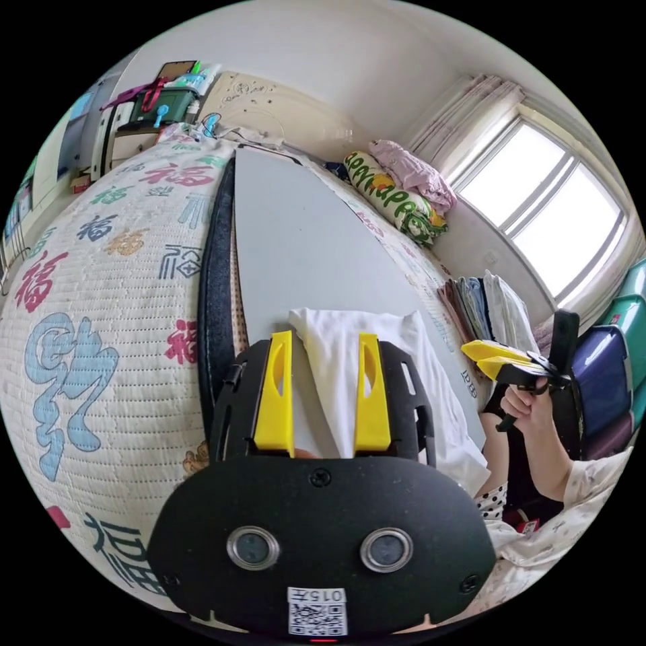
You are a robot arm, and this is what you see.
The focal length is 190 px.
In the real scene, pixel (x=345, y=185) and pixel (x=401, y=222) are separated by 2.1ft, point to point.
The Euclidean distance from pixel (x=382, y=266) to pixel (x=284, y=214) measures 1.1ft.
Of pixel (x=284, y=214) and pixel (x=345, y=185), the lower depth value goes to pixel (x=284, y=214).
